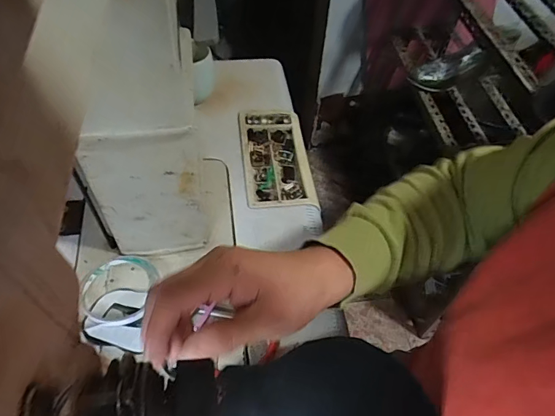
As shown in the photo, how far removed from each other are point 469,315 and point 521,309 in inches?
1.51

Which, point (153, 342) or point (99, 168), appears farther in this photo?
point (99, 168)

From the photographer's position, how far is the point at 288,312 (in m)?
0.243

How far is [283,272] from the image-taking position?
255 mm

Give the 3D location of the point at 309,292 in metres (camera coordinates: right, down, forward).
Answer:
(0.019, 0.052, 0.256)

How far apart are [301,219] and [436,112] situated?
66.2cm

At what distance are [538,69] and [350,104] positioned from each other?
2.034 ft

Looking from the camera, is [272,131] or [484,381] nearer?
[484,381]

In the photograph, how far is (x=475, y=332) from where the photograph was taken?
10.39 inches

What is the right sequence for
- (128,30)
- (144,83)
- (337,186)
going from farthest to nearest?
(337,186), (144,83), (128,30)

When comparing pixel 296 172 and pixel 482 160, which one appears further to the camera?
pixel 296 172

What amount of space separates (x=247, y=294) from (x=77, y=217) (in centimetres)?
34.8

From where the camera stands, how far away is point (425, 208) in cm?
34.6

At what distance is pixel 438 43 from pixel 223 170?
1.254m

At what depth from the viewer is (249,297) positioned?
239mm

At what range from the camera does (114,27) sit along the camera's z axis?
0.890ft

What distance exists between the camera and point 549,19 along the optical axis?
1587 mm

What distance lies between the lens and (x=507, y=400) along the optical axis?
220 mm

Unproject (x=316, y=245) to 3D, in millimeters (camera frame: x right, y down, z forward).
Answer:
(28, 26, 296)

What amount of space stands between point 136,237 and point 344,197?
3.765ft

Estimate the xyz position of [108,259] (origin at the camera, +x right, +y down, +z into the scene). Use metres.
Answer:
(-0.193, 0.059, 0.477)

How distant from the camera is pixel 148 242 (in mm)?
468

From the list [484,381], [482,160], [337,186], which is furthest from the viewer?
[337,186]
